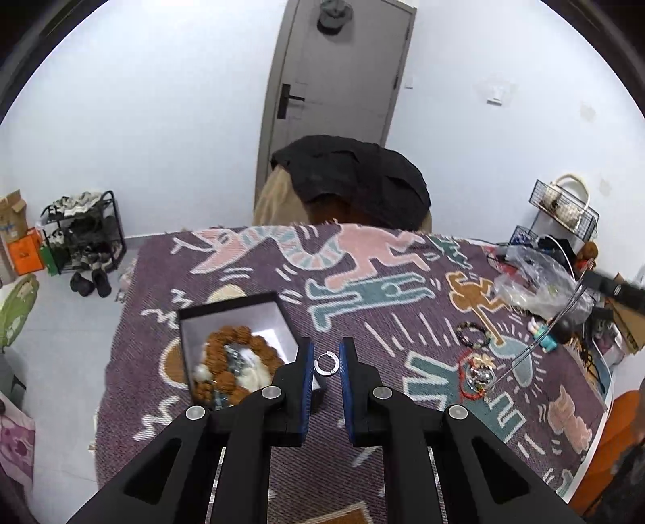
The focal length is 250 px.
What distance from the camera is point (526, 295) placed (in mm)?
382

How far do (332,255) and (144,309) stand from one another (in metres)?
0.310

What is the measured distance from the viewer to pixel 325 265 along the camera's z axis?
40.7 cm

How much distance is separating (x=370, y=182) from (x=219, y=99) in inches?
45.97

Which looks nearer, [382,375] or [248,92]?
[382,375]

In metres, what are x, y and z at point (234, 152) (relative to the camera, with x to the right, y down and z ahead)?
(-0.568, -0.804, 1.345)

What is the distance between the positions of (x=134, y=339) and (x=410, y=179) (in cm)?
76.4

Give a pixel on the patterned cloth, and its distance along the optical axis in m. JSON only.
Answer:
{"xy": [363, 306], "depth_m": 0.344}

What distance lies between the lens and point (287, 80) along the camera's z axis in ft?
3.693

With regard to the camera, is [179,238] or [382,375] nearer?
[382,375]

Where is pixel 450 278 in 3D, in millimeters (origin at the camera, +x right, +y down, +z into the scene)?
(251, -3, 451)

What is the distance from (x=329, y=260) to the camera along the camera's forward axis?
41.9cm

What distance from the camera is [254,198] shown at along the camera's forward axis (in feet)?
5.268

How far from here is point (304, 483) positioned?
0.513ft

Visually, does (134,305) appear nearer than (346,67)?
Yes

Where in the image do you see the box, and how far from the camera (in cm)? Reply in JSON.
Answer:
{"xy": [238, 319], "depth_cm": 24.2}

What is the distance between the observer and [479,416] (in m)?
0.223

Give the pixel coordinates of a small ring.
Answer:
(325, 364)

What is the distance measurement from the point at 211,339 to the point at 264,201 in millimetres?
520

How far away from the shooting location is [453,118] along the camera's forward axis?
0.994 meters
